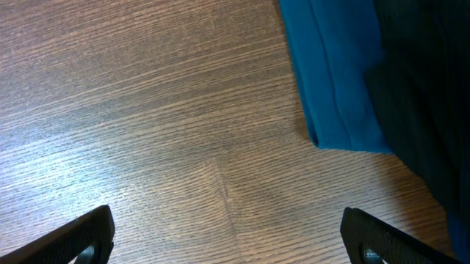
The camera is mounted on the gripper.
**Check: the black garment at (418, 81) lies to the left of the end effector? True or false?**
false

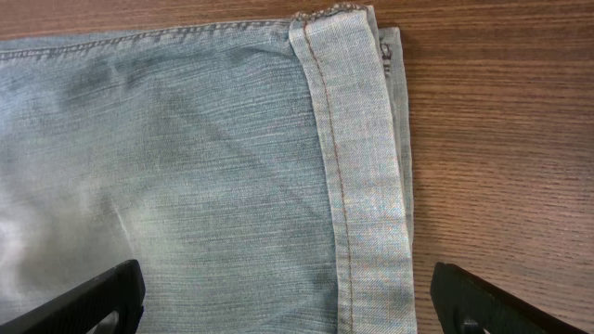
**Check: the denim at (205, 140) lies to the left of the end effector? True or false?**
true

